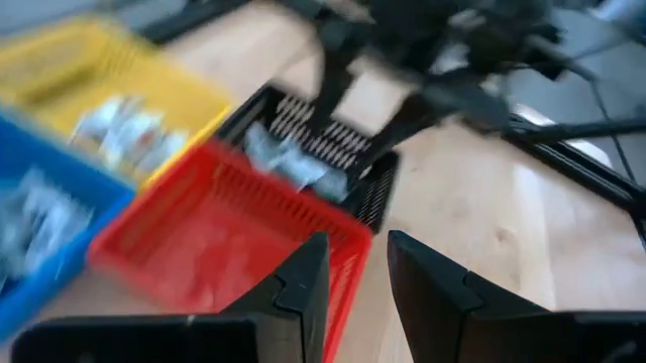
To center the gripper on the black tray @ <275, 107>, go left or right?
left
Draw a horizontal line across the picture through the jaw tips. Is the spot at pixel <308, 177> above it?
yes
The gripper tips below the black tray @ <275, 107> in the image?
yes
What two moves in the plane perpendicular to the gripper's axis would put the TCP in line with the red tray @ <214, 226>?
left 4.0 inches / down 2.7 inches
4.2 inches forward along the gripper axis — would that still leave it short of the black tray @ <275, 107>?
yes
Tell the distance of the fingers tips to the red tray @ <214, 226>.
7.5 inches
